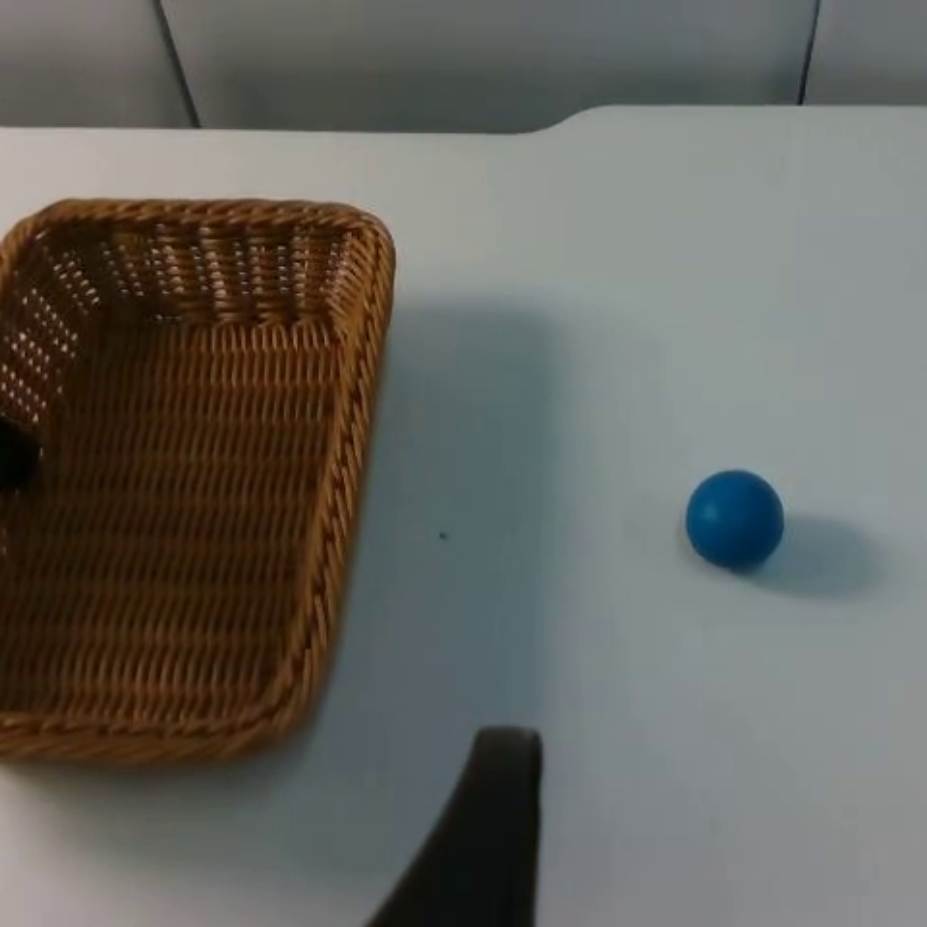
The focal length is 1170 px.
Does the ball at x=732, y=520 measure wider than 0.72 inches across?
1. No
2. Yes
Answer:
2
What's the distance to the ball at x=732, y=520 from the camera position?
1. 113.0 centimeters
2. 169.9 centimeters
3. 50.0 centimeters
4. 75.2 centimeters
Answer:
3
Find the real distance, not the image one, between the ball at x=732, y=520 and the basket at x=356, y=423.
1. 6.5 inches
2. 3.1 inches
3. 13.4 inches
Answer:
1
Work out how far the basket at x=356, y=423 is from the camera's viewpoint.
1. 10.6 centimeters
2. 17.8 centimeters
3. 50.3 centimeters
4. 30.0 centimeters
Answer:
3
